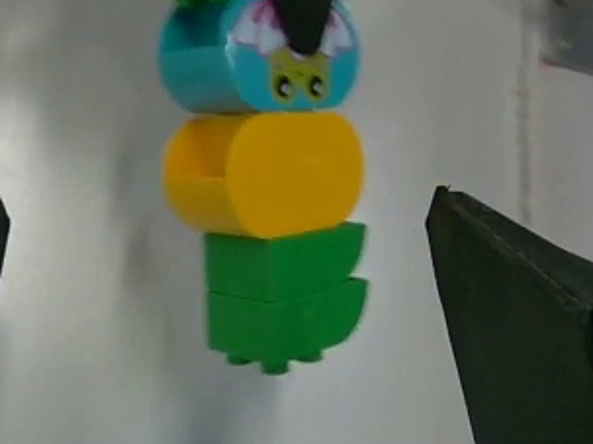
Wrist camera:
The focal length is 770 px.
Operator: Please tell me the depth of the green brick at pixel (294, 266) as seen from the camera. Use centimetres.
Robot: 24cm
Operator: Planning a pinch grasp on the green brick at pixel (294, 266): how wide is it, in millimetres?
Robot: 19mm
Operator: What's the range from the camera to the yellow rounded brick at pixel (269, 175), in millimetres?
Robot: 232mm
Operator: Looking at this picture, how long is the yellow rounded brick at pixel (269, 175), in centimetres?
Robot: 7cm
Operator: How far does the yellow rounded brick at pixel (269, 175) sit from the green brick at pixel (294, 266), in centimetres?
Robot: 3cm
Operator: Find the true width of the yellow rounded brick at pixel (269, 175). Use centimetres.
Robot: 4cm
